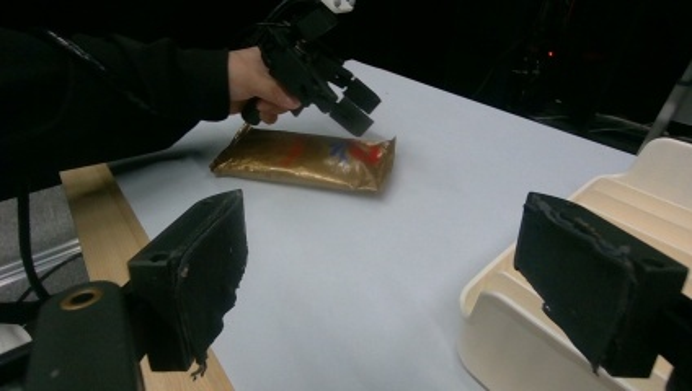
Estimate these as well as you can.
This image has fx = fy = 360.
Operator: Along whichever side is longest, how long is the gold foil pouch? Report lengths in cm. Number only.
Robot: 19.7
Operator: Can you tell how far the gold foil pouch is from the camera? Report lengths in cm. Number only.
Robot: 39.0
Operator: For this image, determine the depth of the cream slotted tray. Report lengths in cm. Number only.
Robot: 16.9
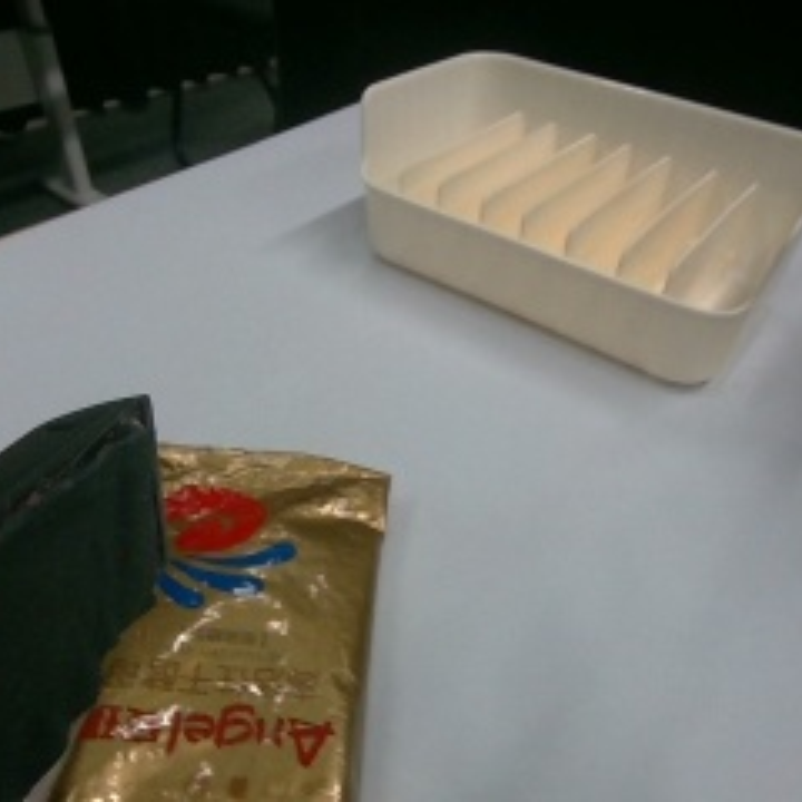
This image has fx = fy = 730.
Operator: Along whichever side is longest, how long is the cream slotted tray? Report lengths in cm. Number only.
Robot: 23.1
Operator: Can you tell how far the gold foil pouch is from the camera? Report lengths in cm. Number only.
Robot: 19.6
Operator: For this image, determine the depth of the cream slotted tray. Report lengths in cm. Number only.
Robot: 43.4
